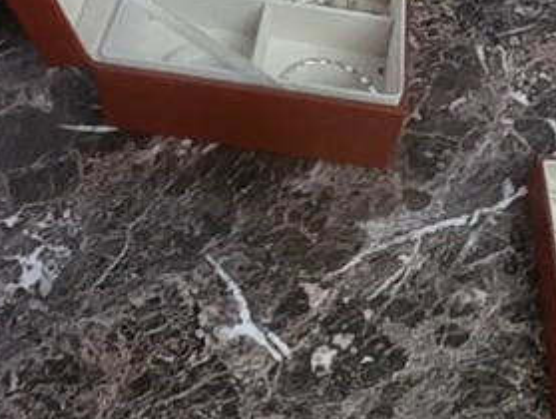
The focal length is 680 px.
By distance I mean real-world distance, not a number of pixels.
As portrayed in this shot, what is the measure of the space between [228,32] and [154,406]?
0.235 meters

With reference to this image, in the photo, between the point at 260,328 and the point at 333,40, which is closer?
the point at 260,328

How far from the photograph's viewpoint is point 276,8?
41.4 cm

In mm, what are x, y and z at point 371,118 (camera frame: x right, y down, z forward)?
(50, -48, 361)

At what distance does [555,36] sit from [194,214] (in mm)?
294

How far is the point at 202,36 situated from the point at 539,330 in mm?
238

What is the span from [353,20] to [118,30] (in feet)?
0.473

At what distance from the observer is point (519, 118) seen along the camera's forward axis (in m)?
0.427

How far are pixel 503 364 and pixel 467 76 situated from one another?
0.198 metres

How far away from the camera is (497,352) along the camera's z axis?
350 mm

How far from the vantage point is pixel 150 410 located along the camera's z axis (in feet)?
1.078

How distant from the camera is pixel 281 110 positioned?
1.205 feet

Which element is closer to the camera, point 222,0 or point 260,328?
point 260,328

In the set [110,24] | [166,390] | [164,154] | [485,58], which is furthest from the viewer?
[485,58]

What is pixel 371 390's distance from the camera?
1.113ft

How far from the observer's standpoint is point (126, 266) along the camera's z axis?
0.365 m

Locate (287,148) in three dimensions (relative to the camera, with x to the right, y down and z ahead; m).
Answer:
(0.006, -0.035, 0.398)

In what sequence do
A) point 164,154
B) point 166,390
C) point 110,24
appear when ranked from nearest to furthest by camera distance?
point 166,390
point 110,24
point 164,154

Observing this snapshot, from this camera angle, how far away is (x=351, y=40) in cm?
42.0

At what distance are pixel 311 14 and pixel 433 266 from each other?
0.558 feet

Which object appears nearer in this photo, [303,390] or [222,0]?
[303,390]

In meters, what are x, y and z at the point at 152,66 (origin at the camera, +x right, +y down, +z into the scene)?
(-0.068, -0.074, 0.355)

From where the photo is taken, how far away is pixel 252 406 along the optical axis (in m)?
0.332
